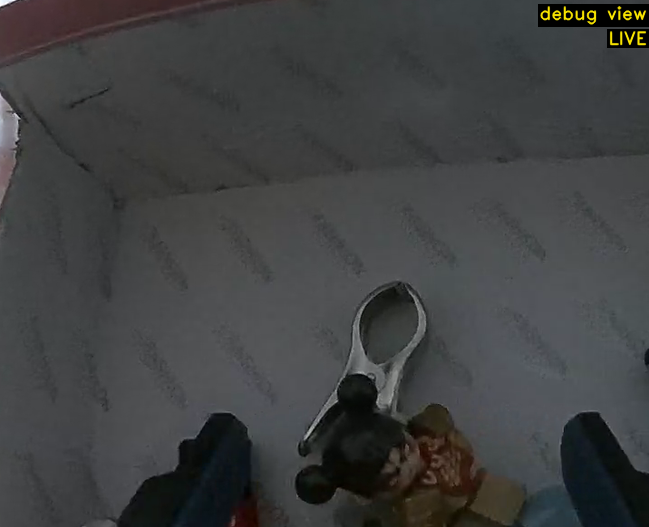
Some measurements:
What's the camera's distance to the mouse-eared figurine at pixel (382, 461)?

The depth is 11 cm.

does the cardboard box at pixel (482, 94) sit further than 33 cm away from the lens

No

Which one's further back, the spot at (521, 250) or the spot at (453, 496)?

The spot at (521, 250) lies farther out.

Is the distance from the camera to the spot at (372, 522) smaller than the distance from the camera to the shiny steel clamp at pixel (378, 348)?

Yes

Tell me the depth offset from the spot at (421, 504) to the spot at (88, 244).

5 cm farther.

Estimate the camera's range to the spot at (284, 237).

Depth: 17 cm.

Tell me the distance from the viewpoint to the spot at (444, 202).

About 16 cm.

